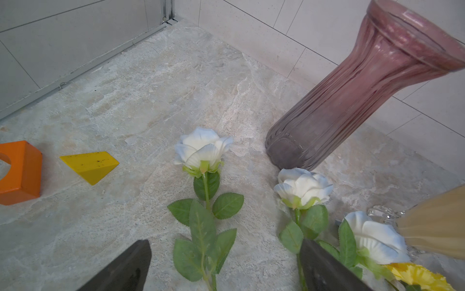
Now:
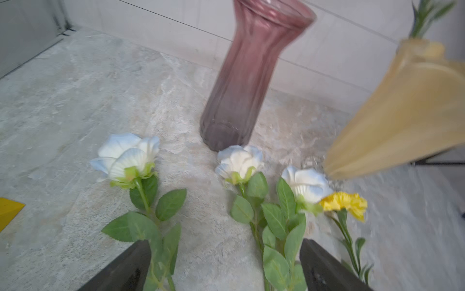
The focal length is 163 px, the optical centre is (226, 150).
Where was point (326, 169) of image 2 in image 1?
[403, 230]
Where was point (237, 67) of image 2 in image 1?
[337, 92]
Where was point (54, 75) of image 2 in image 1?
[156, 58]
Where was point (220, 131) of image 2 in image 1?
[289, 148]
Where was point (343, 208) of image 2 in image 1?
[416, 284]
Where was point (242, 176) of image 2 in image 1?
[302, 203]
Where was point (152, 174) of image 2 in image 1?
[216, 171]
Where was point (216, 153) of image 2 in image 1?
[278, 168]
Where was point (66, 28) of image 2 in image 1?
[170, 17]
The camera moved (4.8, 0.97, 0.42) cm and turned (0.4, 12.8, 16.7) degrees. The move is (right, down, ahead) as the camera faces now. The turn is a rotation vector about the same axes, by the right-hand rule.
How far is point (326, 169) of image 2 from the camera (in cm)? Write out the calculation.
Match in image 1: (403, 230)
Lens distortion: small, but non-square pixels can throw off triangulation
Depth by eye ≈ 31.3 cm
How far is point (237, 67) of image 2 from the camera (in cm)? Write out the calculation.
Match in image 1: (337, 92)
Lens distortion: small
Without the rotation = (337, 92) rotated by (-0.4, -12.8, -16.7) degrees = (272, 78)
Shift in x = 272 - 237 = 35 px
Pixels from centre = 272 - 226 = 46 px
Depth = (focal length * move right - pixels from centre * move ahead) / shift = (163 * 4.8 - 46 * 0.42) / 35 = (782.4 - 19.32) / 35 = 763.08 / 35 = 21.8 cm
